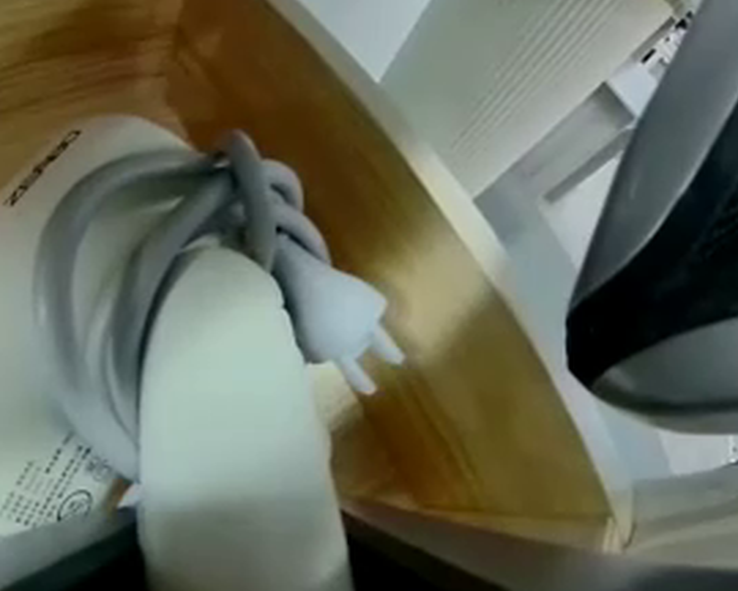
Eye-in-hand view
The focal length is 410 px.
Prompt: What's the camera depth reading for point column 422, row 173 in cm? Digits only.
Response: 12.5

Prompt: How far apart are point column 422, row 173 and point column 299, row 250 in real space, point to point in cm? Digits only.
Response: 4.3

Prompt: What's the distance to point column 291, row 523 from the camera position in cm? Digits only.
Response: 6.9

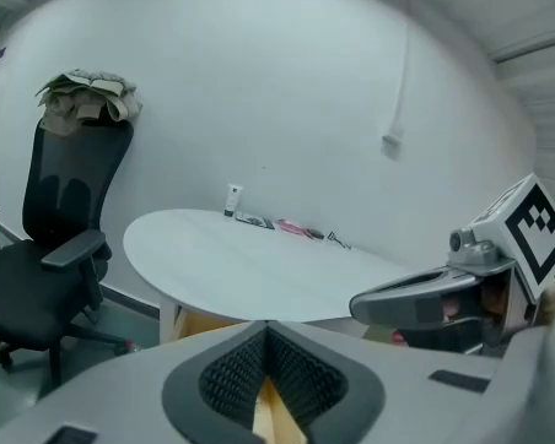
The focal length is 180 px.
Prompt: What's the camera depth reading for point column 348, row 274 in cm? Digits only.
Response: 47.4

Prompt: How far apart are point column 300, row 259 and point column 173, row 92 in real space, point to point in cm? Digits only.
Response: 85.0

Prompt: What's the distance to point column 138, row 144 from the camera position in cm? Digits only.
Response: 67.5

